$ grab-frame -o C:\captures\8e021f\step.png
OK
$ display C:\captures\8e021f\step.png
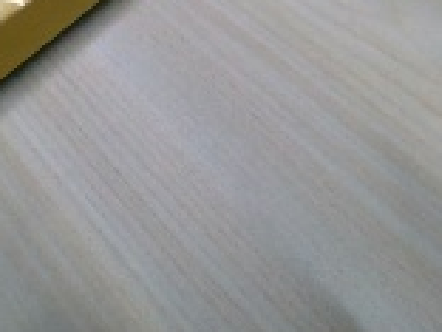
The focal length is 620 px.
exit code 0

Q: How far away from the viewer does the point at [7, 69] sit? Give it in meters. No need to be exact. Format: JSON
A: {"estimate_m": 0.14}
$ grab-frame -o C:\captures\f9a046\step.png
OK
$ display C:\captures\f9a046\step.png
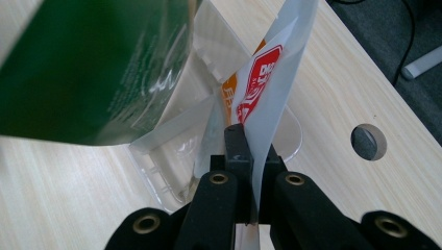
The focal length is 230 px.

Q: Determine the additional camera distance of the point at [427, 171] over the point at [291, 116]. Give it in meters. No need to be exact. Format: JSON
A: {"estimate_m": 0.09}
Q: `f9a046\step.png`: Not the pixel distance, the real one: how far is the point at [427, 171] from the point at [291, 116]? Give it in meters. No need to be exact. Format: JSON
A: {"estimate_m": 0.23}
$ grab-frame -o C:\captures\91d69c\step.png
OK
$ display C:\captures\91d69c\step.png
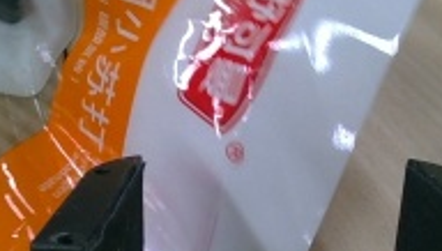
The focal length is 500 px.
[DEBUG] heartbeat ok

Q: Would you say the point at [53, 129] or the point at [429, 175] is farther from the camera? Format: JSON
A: {"estimate": "point at [53, 129]"}
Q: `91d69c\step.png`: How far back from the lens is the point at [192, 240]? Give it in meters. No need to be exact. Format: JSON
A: {"estimate_m": 0.12}
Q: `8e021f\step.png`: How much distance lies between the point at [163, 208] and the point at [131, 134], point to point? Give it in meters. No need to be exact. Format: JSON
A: {"estimate_m": 0.02}
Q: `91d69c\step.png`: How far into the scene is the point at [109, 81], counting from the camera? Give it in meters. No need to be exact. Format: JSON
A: {"estimate_m": 0.14}
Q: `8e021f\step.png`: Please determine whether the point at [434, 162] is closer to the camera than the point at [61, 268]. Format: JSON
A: {"estimate": false}
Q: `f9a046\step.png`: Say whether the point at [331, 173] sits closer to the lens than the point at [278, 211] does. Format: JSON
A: {"estimate": false}
